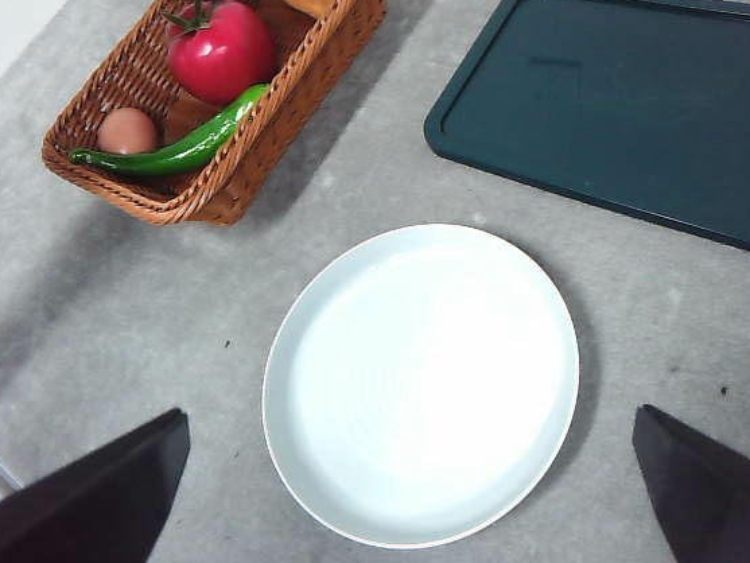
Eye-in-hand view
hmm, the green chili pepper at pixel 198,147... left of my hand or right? Left
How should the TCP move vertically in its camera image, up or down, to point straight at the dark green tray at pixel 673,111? Up
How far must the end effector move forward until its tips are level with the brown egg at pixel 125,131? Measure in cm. 38.7 centimeters
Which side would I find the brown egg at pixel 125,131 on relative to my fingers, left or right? Left
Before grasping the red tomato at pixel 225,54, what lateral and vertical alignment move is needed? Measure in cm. Left: 14.0 centimeters / up: 6.5 centimeters
